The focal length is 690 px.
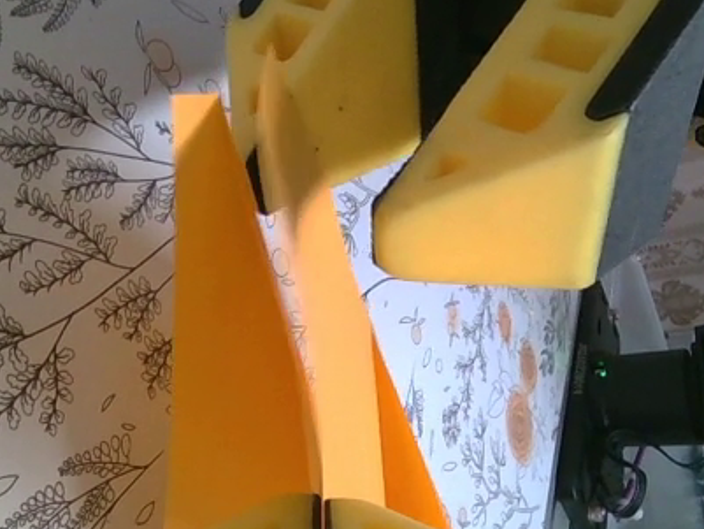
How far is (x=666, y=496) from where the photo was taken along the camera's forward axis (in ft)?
2.223

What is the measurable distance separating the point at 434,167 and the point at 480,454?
0.240 meters

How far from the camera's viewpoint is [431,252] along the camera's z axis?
10.8cm

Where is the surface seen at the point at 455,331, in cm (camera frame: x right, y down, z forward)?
(4.7, 3.1, 31.6)

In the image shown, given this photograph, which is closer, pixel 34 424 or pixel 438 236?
pixel 438 236

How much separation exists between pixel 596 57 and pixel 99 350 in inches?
4.50

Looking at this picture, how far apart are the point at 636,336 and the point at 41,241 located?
0.624m

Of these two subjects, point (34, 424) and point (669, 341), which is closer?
point (34, 424)

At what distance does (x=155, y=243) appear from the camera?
169 mm

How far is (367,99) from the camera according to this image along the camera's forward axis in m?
0.149

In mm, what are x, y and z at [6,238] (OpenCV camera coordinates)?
(-70, -5, 135)

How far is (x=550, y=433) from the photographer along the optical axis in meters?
0.409

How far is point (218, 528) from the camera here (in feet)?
0.259

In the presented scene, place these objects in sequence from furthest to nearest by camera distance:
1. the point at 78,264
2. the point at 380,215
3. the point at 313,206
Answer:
the point at 78,264 → the point at 313,206 → the point at 380,215

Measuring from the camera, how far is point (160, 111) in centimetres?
17.8

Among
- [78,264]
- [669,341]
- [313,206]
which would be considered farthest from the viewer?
[669,341]

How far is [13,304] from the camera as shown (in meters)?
0.133

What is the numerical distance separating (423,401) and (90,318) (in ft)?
0.531

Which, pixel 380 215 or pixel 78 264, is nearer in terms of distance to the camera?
pixel 380 215

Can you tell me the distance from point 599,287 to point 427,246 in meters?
0.464

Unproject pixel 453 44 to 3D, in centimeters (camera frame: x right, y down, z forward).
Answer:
(2.5, -5.3, 17.0)

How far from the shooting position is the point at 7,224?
13.5 centimetres

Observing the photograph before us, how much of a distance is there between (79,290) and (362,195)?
5.35 inches
